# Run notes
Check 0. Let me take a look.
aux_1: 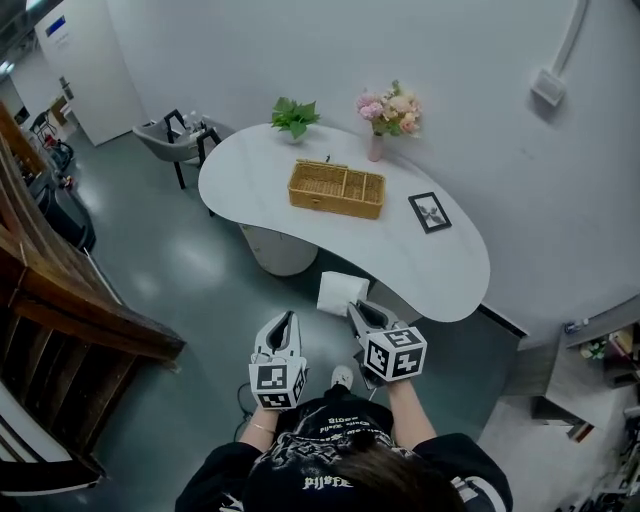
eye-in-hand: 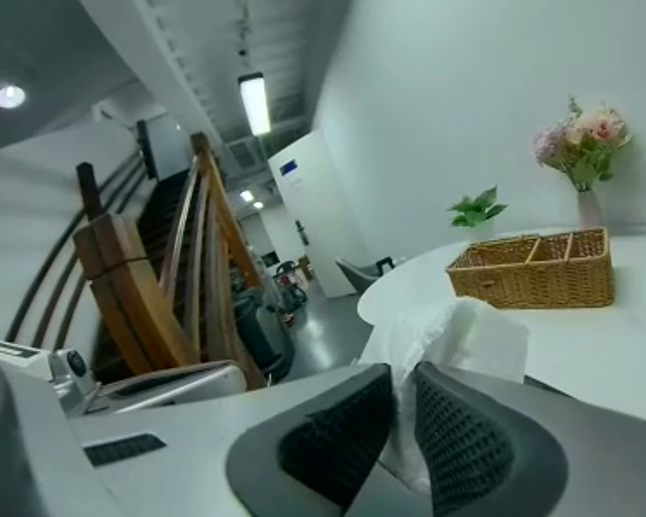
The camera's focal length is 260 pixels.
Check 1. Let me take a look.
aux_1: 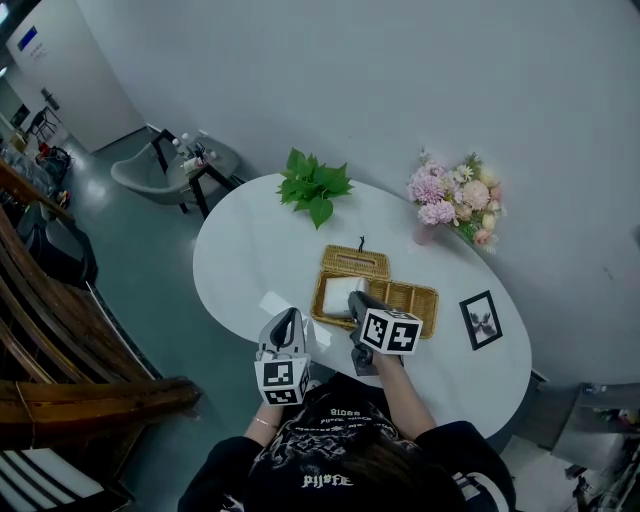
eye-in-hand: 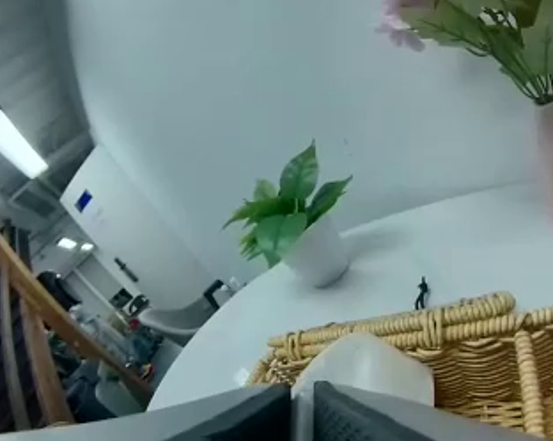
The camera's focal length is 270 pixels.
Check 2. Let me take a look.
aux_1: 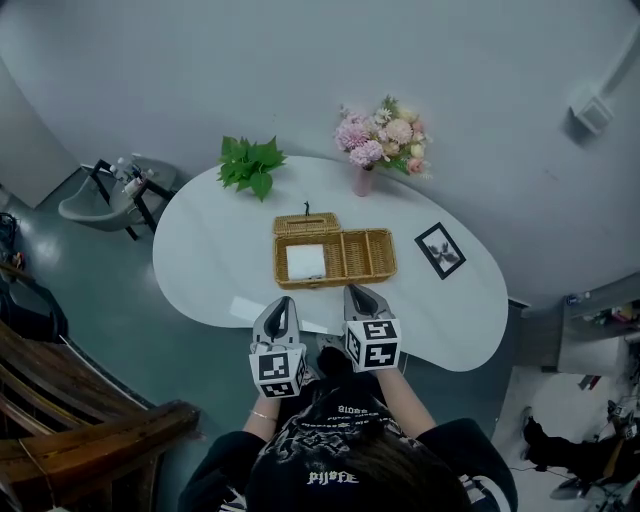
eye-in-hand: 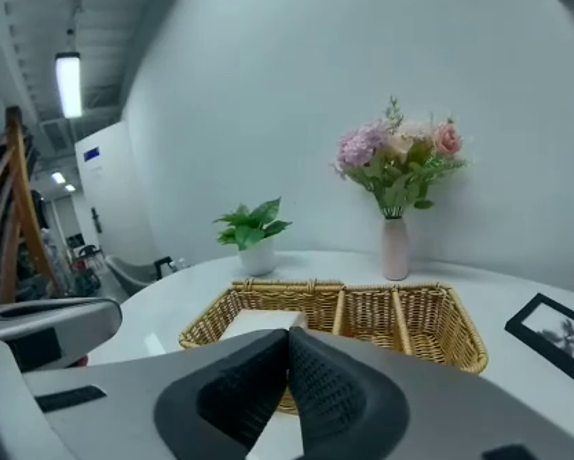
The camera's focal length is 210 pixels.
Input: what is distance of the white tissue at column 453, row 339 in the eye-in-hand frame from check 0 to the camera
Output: Along the camera's viewing axis, the white tissue at column 453, row 339 in the eye-in-hand frame from check 0 is 4.1 inches out.
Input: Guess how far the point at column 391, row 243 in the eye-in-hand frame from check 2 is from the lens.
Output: The range from the camera to the point at column 391, row 243 in the eye-in-hand frame from check 2 is 15.1 inches.
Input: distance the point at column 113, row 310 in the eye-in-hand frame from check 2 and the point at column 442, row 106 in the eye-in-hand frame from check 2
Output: The segment joining the point at column 113, row 310 in the eye-in-hand frame from check 2 and the point at column 442, row 106 in the eye-in-hand frame from check 2 has a length of 22.1 inches.
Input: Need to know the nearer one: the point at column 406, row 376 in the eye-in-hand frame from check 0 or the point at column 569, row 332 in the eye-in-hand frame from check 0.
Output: Of the point at column 406, row 376 in the eye-in-hand frame from check 0 and the point at column 569, row 332 in the eye-in-hand frame from check 0, the shallower in depth is the point at column 406, row 376 in the eye-in-hand frame from check 0.
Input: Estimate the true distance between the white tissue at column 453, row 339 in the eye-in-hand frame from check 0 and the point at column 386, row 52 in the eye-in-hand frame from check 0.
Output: The white tissue at column 453, row 339 in the eye-in-hand frame from check 0 and the point at column 386, row 52 in the eye-in-hand frame from check 0 sit about 57.7 inches from each other.
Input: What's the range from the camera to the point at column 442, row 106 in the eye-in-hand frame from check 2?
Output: Measured from the camera, the point at column 442, row 106 in the eye-in-hand frame from check 2 is 12.4 inches away.
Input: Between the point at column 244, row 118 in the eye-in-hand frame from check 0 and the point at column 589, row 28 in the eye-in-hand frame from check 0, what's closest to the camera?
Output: In the comparison between the point at column 244, row 118 in the eye-in-hand frame from check 0 and the point at column 589, row 28 in the eye-in-hand frame from check 0, the closer to the camera is the point at column 589, row 28 in the eye-in-hand frame from check 0.
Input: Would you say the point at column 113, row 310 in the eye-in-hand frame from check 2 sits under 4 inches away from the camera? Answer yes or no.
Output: no
